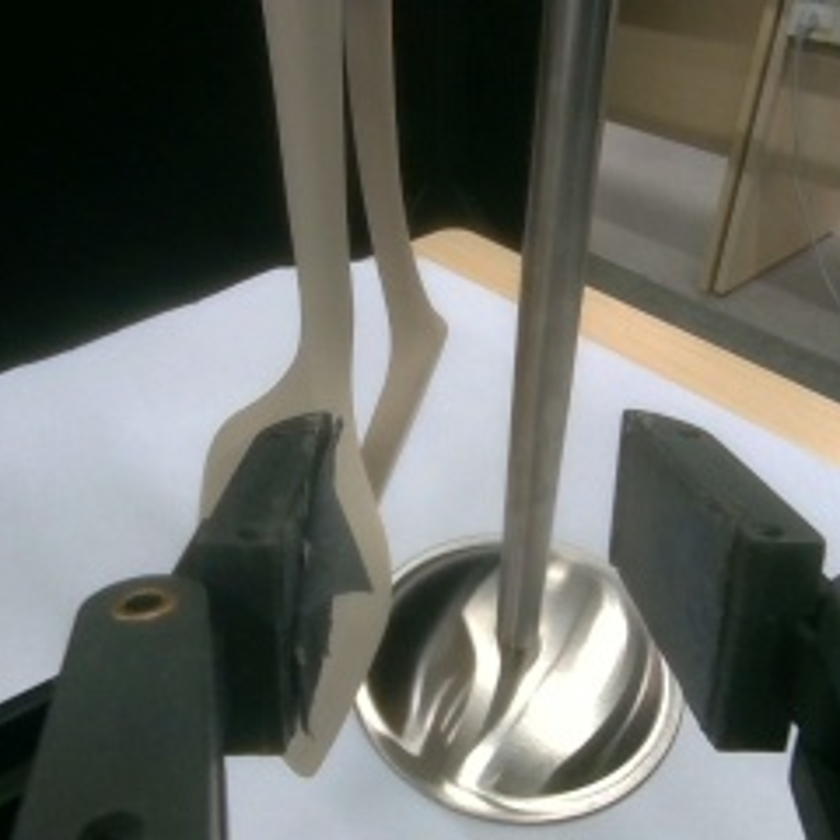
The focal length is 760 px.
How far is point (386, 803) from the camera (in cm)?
30.1
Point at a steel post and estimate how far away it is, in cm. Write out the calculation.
Pixel: (551, 299)
Edges: (519, 321), (578, 326)
Span in pixels = sqrt((578 - 519)^2 + (326 - 321)^2) = 59 px
Real span ≈ 1.8 cm
Distance = focal length * real span / span in pixels = 760 * 1.8 / 59 = 23.2 cm
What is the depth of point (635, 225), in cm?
217.7
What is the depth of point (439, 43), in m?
1.431
